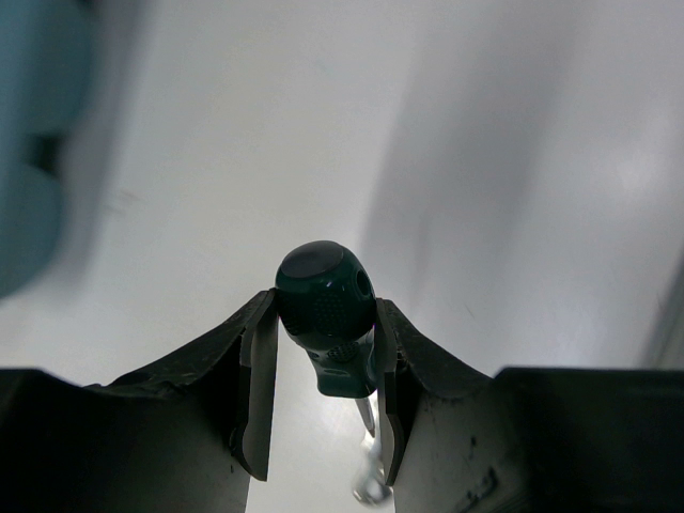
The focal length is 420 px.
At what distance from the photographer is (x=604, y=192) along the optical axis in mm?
264

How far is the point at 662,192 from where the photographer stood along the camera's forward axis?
258 mm

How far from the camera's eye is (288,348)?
1.013 feet

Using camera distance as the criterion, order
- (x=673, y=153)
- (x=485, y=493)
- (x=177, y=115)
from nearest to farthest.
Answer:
(x=485, y=493) < (x=673, y=153) < (x=177, y=115)

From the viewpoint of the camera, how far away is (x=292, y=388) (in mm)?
310

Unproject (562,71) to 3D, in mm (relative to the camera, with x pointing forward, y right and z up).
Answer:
(264, 140, 120)

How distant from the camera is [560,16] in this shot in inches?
10.33

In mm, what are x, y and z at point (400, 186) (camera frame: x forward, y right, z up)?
(287, 40, 50)

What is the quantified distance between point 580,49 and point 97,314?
397 millimetres

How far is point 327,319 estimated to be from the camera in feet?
0.455

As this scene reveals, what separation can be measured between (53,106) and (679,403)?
0.340m

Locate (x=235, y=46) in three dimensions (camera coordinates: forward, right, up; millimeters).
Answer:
(302, -77, 155)

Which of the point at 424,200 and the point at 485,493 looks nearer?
the point at 485,493

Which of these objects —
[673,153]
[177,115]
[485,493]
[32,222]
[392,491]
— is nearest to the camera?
[485,493]

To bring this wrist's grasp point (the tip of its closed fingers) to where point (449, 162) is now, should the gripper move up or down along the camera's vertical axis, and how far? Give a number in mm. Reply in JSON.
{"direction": "up", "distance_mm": 82}

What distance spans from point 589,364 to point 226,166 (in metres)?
0.285

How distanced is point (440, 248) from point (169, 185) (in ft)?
0.678

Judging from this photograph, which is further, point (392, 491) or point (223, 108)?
point (223, 108)

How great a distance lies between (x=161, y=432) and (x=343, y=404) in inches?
10.42

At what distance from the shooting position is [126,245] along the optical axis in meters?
0.328

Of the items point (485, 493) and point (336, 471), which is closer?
point (485, 493)

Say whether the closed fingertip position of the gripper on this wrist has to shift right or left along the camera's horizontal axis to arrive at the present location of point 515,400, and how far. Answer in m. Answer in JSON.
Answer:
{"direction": "right", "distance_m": 0.020}

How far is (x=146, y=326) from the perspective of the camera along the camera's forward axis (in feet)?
1.079

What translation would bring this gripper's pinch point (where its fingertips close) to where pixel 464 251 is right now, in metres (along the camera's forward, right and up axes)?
(0.132, 0.088, 0.022)

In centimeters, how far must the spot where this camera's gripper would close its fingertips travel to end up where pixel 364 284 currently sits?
1.7

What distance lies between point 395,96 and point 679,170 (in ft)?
0.597

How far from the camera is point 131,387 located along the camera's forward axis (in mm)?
65
